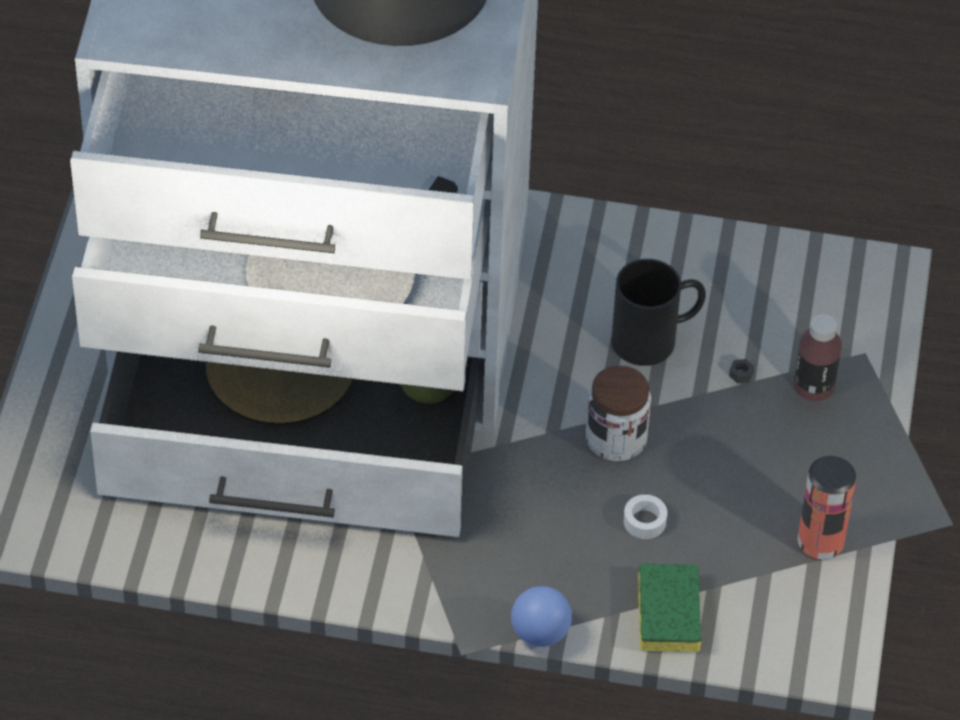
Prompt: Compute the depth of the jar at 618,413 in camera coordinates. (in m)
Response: Approximately 3.87 metres

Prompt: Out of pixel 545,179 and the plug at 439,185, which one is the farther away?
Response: Pixel 545,179

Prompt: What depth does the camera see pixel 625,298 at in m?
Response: Approximately 3.95 metres

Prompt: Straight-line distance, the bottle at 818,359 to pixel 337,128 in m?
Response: Approximately 0.65 metres

